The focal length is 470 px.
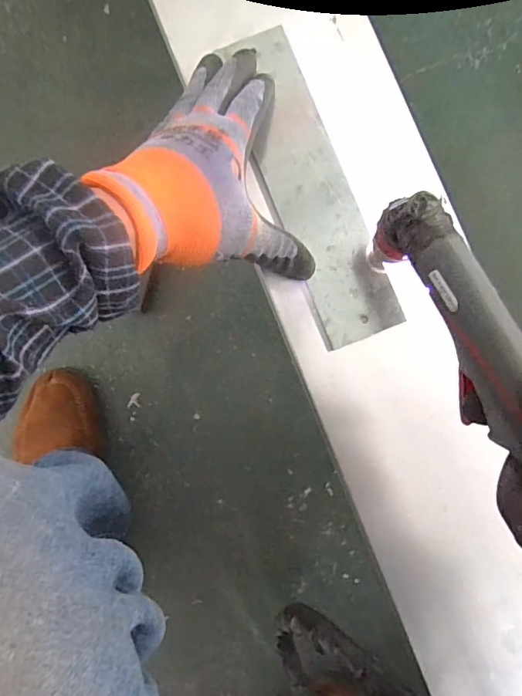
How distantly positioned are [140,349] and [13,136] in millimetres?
323

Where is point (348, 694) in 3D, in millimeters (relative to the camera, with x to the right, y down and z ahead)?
(97, 384, 523)

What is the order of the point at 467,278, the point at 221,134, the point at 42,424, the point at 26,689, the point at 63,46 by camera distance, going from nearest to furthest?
the point at 26,689 < the point at 467,278 < the point at 221,134 < the point at 42,424 < the point at 63,46

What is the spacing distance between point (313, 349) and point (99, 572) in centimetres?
22.6

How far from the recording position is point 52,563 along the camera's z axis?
0.441ft

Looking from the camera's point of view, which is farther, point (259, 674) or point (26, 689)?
point (259, 674)

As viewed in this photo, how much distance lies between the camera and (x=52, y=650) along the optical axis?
0.114 m

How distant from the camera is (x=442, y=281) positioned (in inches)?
10.05

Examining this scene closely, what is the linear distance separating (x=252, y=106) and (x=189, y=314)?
30.6 cm

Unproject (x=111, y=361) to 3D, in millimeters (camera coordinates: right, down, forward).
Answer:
(-186, 17, 591)

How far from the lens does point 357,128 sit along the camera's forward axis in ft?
1.171

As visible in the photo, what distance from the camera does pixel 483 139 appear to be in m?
0.586

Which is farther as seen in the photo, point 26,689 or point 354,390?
point 354,390

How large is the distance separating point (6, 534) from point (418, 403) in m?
0.278

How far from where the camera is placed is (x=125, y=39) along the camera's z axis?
610 millimetres

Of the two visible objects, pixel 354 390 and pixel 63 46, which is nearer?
pixel 354 390

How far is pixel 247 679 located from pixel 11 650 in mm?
558

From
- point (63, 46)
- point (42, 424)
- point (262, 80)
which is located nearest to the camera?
point (262, 80)

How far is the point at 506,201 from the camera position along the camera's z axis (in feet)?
1.901

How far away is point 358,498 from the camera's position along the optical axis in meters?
0.338

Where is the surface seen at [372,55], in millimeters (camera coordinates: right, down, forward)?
(85, -224, 362)

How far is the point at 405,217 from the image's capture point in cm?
27.3

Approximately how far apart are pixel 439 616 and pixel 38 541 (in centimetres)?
30.0
